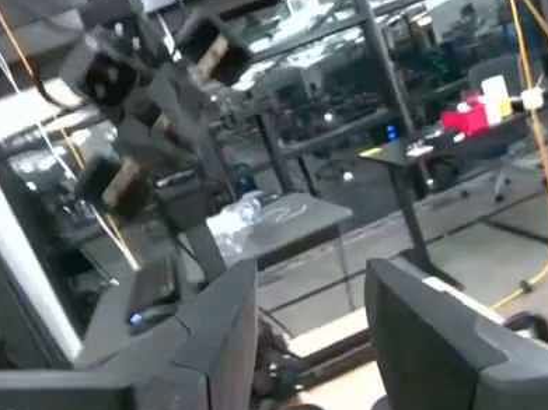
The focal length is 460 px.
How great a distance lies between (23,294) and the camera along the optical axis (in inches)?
128.72

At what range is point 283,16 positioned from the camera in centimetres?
373.6

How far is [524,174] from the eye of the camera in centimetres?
401.8

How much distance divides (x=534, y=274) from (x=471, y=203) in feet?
4.686

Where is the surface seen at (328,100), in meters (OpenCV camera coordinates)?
(0.468, -0.904, 3.901)

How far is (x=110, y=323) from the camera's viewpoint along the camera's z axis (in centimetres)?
130.1

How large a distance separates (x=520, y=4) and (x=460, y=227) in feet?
6.588

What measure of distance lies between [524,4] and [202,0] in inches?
107.42

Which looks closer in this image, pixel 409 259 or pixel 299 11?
pixel 409 259

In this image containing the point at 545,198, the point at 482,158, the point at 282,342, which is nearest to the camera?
the point at 282,342

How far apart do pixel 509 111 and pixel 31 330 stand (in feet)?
11.394

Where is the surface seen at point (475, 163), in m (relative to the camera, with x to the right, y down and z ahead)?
(1.782, -0.372, 4.006)

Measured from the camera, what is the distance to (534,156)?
4045mm

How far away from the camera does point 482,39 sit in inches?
153.12

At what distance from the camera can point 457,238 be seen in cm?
347.9

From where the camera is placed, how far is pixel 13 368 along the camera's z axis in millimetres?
701

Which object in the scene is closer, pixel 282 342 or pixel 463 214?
pixel 282 342

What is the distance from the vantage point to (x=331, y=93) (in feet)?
12.782

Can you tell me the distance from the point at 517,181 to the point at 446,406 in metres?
4.457

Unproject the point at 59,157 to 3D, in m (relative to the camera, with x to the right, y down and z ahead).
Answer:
(-1.598, -0.355, 3.366)

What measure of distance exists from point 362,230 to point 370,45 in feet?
5.268

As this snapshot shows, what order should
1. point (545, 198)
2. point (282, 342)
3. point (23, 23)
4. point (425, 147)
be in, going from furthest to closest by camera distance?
point (545, 198)
point (23, 23)
point (425, 147)
point (282, 342)

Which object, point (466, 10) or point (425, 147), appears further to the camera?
point (466, 10)
